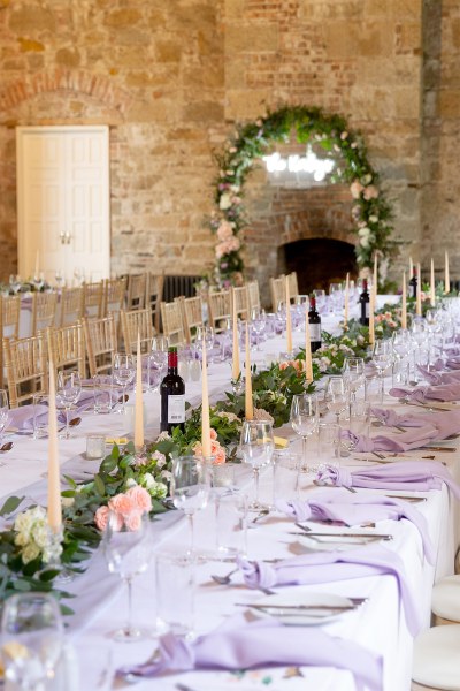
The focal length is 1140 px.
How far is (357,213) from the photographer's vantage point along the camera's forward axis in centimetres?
1290

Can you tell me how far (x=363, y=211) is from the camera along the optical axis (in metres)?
12.8

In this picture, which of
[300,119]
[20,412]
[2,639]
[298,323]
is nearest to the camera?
[2,639]

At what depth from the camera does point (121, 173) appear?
14.0 meters

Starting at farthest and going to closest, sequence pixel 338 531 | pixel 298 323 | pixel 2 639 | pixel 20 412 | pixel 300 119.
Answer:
pixel 300 119 > pixel 298 323 > pixel 20 412 > pixel 338 531 > pixel 2 639

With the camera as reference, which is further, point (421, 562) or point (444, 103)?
point (444, 103)

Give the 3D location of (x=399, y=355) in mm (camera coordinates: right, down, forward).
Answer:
(796, 46, 5344)

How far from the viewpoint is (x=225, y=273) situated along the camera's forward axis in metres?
13.3

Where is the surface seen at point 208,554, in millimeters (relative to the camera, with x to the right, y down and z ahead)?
(-49, 477, 2604)

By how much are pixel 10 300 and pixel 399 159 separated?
5919mm

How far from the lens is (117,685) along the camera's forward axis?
1.90 m

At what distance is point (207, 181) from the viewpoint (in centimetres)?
1395

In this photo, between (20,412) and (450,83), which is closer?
(20,412)

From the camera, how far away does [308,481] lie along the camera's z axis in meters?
3.34

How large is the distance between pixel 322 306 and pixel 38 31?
712 centimetres

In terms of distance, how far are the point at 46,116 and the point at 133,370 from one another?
10.1m

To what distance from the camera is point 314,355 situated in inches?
223

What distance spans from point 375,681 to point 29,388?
7433 millimetres

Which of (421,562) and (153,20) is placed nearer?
(421,562)

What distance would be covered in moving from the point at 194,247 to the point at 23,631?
41.6 feet

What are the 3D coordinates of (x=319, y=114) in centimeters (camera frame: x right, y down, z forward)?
(101, -262, 1292)

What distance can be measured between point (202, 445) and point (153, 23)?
11611mm

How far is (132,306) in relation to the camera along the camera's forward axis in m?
12.3
